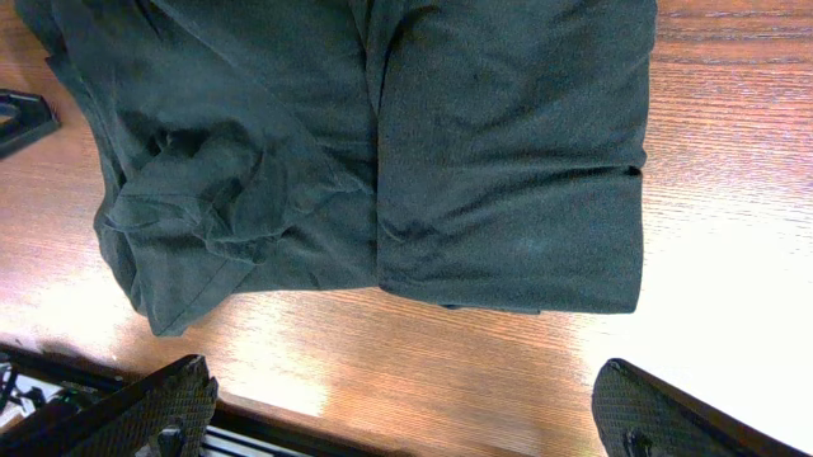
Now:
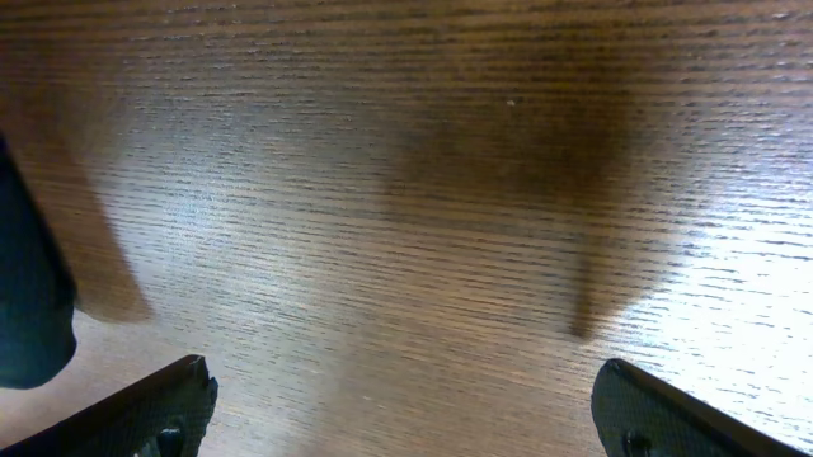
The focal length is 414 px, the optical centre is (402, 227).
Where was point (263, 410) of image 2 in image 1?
[373, 295]
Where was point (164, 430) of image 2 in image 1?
on the gripper
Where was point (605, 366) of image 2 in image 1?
on the gripper
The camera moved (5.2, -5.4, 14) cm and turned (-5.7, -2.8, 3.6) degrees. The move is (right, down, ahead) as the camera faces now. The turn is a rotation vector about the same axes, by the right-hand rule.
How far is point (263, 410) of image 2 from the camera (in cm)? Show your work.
In image 1: (373, 295)
Lens distortion: small
Without the rotation = (373, 295) rotated by (5.7, 2.8, -3.6) degrees = (396, 254)
Shift in y = 254 - 410 = -156 px
Pixels from centre = 254 - 227 = 27 px
Depth = (focal length × move down - pixels from centre × move ahead) / shift = (414 × (-5.4) - 27 × 14) / (-156) = (-2235.6 - 378) / (-156) = -2613.6 / (-156) = 16.8 cm
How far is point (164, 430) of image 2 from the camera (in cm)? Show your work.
In image 1: it moves with the camera, so can't triangulate
Estimated depth ≈ 7.7 cm
